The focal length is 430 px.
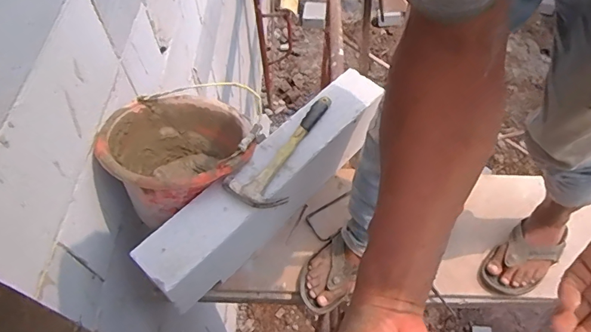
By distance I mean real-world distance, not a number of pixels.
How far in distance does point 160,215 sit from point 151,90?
0.442m

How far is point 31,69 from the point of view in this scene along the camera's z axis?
59.5 cm

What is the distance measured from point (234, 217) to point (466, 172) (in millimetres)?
492

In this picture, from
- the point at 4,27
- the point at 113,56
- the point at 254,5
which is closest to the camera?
the point at 4,27

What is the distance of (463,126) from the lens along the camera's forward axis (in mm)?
325

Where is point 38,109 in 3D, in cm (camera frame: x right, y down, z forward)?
(-36.8, -8.1, 61.7)

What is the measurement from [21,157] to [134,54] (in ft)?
1.533

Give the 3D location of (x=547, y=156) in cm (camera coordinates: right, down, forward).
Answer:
(37.9, -1.5, 64.7)

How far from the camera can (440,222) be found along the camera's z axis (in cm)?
32.4

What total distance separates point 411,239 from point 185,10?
3.958 feet

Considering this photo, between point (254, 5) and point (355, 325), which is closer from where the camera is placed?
point (355, 325)

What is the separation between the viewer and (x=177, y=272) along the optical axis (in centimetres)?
69.7

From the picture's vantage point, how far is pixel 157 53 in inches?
44.01

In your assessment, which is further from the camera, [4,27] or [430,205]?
[4,27]

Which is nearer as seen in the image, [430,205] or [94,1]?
[430,205]

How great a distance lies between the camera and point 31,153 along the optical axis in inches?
23.96

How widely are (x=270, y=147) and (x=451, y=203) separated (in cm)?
53.9

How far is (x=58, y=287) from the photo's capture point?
67.2cm

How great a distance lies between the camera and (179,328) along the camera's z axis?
55.12 inches

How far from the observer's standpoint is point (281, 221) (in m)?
0.937

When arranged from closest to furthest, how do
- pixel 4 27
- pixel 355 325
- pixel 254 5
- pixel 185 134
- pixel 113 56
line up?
pixel 355 325 < pixel 4 27 < pixel 113 56 < pixel 185 134 < pixel 254 5

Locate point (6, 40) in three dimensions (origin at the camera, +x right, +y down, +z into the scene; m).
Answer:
(-0.363, -0.158, 0.540)

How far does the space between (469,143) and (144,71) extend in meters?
0.907
